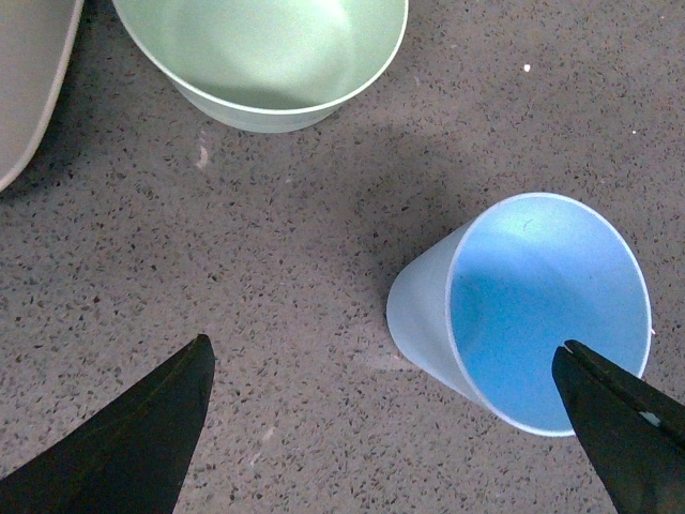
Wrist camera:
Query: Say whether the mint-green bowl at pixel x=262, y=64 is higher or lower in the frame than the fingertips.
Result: higher
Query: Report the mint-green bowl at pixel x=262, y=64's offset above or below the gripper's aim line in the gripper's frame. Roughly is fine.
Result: up 5 cm
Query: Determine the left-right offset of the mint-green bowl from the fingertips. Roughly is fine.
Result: left 5 cm
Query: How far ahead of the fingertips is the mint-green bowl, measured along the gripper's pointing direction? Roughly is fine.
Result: 15 cm
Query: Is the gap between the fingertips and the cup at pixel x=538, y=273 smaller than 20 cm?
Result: yes
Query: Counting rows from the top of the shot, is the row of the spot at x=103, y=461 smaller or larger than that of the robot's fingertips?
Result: larger
